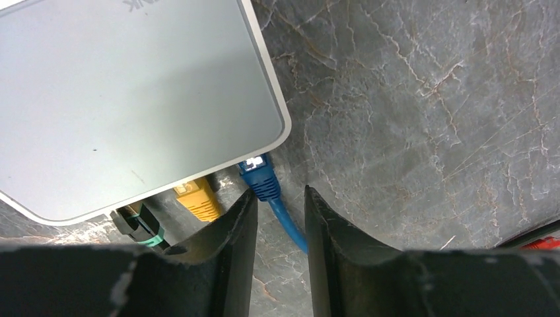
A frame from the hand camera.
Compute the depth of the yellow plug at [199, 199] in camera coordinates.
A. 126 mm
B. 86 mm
A
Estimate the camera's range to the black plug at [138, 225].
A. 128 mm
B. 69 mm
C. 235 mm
A
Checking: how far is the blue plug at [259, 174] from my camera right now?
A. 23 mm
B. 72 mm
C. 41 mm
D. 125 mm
D
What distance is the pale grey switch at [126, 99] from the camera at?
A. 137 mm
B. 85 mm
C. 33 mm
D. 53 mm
B
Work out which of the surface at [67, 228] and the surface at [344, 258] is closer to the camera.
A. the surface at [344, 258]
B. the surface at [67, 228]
A
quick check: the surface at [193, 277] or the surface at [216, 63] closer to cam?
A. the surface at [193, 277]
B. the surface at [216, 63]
A
